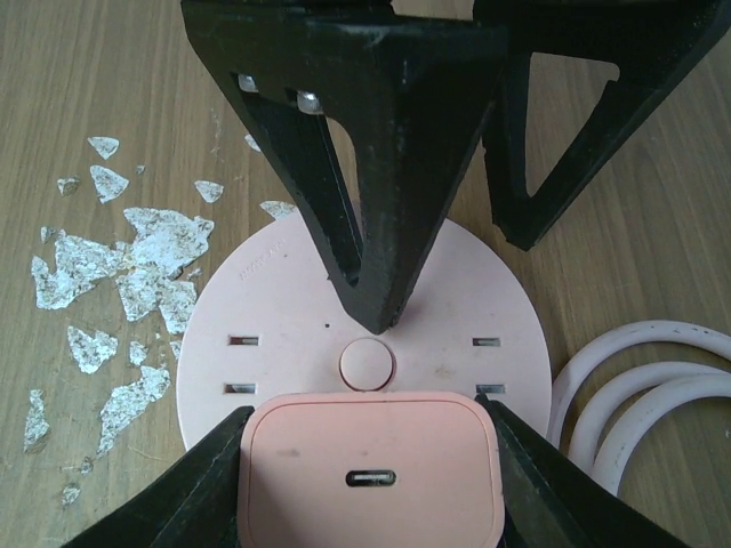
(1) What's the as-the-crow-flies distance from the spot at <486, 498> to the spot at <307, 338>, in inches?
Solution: Looks like 3 in.
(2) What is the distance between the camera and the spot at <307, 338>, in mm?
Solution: Its depth is about 121 mm.
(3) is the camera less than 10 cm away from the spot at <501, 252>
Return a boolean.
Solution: false
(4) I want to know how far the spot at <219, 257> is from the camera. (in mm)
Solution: I'd say 159 mm.
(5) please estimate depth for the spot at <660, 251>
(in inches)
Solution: About 7 in from the camera.
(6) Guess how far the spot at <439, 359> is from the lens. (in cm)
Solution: Its depth is about 12 cm.
